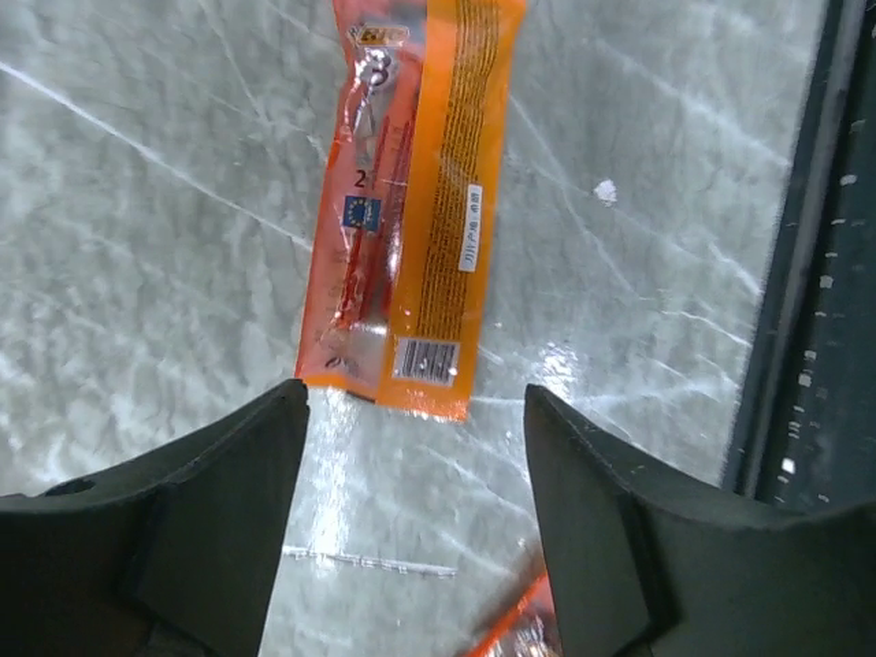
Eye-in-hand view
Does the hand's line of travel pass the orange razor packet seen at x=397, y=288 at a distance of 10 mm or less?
No

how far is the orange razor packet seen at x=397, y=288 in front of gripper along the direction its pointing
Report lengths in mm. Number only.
61

